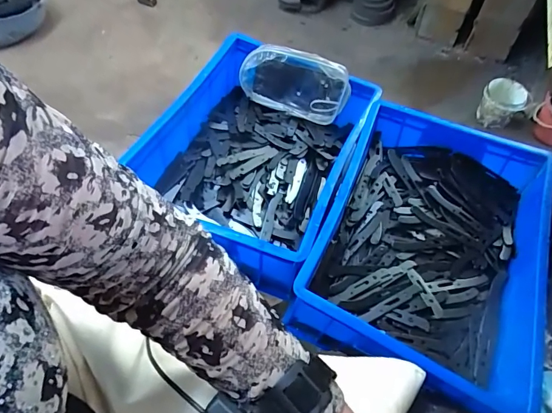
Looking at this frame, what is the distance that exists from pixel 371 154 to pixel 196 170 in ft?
1.00

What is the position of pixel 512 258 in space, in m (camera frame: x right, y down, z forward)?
(0.366, 0.080, 0.622)

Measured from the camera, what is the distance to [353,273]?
605mm

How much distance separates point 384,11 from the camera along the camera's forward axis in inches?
82.05

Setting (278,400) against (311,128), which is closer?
(278,400)

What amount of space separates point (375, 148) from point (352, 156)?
11.0 cm

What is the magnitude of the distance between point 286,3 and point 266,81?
60.57 inches

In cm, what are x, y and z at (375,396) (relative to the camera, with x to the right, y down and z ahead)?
(10.8, 20.5, 44.3)

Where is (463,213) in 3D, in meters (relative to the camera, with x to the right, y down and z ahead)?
(0.306, 0.011, 0.661)

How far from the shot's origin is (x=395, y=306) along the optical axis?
585 mm

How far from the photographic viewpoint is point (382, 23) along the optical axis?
2.19 m

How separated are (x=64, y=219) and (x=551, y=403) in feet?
1.69

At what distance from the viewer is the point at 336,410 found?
0.29 m

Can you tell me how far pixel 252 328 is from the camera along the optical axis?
11.67 inches

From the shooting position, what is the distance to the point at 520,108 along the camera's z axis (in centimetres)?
165.7

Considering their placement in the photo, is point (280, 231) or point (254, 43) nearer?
point (280, 231)

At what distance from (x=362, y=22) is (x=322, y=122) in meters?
1.48

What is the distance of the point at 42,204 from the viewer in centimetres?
22.0

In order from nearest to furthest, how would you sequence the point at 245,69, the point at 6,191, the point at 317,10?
1. the point at 6,191
2. the point at 245,69
3. the point at 317,10

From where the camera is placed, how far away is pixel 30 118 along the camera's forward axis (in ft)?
0.71

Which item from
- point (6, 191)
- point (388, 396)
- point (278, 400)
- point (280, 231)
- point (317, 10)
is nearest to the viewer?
point (6, 191)

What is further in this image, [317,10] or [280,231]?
[317,10]

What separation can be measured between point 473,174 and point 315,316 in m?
0.41
